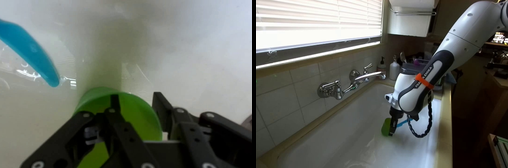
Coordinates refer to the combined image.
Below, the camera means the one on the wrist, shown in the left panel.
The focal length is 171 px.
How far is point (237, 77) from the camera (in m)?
0.219
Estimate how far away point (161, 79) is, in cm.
20.9
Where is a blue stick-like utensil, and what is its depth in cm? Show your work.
Pixel: (21, 44)
Edges: (5, 43), (20, 26)
Size in pixels = √((20 - 5)² + (43 - 26)²) = 23 px
True size ≈ 2.2 cm
Distance from the camera = focal length · true size / size in pixels = 171 · 2.2 / 23 = 16.4 cm
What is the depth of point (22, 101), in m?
0.203
